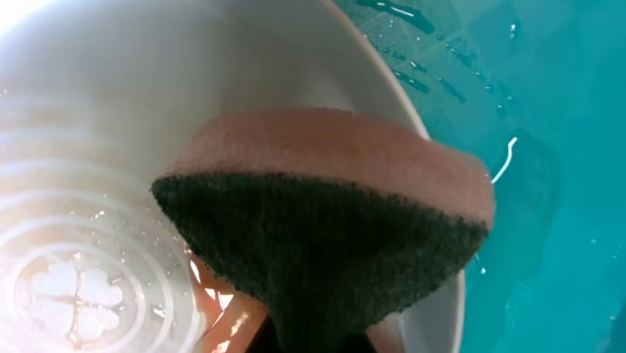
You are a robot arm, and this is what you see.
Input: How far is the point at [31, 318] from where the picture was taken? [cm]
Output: 9.3
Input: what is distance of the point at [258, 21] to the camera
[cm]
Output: 7.9
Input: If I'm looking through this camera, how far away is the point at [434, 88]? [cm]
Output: 9.0
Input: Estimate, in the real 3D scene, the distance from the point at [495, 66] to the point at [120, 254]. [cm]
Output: 10.1
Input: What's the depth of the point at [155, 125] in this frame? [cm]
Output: 8.3
